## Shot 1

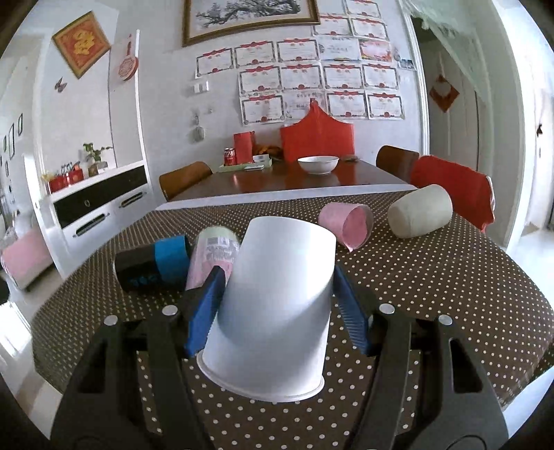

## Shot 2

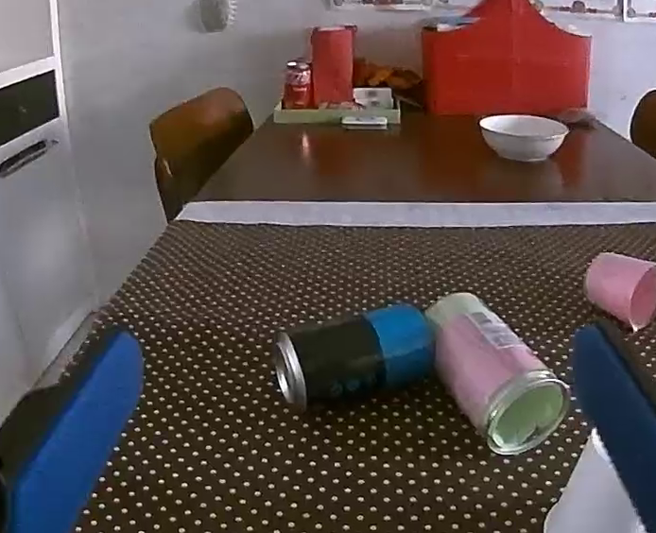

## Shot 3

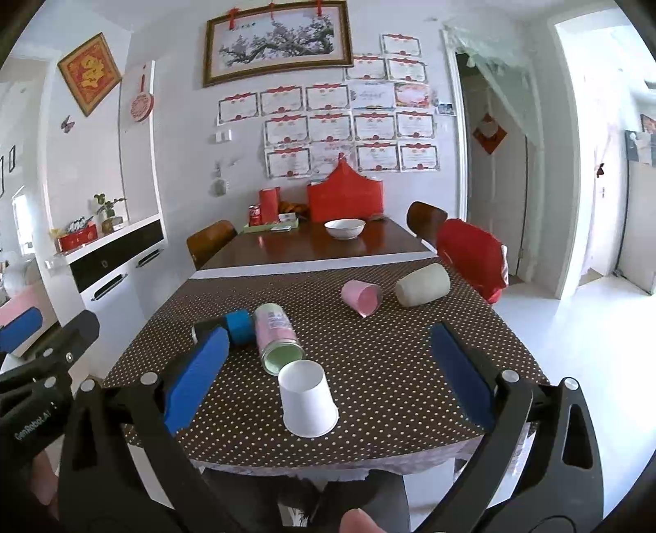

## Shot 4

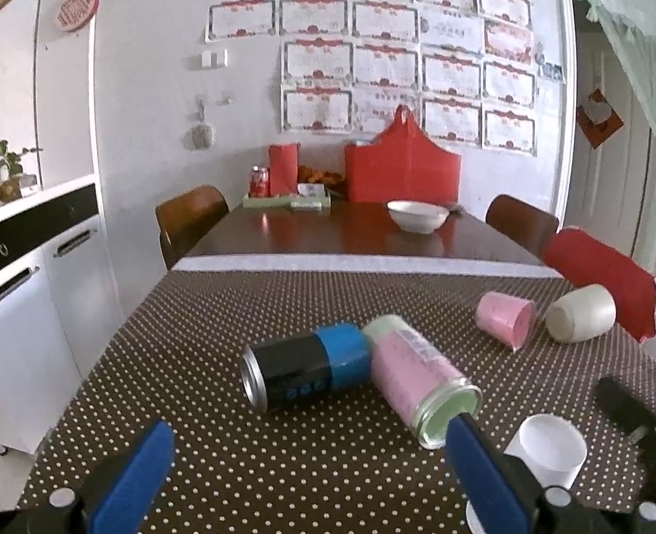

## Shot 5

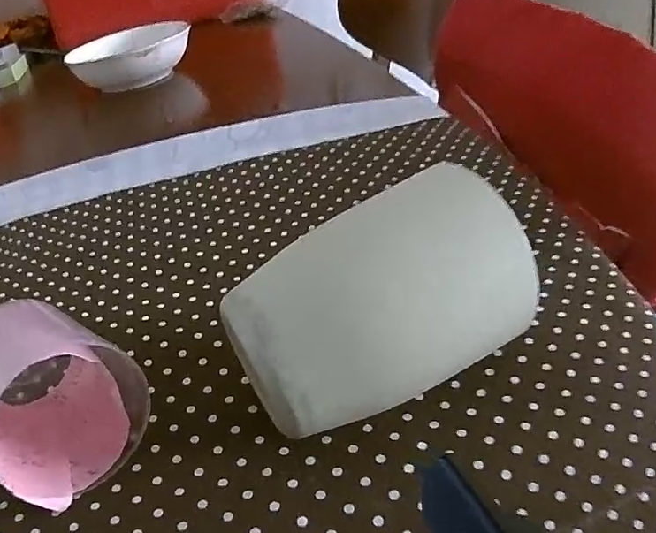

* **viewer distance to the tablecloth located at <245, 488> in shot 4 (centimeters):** 24.4
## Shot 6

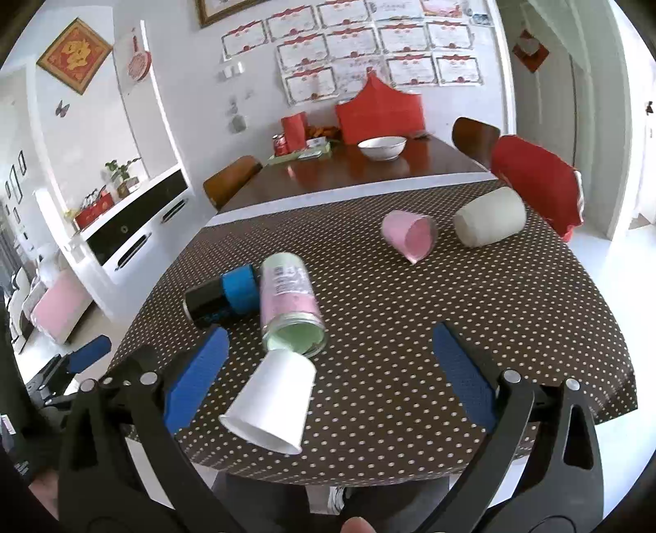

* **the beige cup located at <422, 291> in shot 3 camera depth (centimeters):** 49.7
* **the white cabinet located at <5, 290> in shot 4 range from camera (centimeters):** 83.1
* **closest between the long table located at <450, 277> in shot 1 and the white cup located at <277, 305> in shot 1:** white cup
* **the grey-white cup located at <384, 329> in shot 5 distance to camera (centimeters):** 17.8
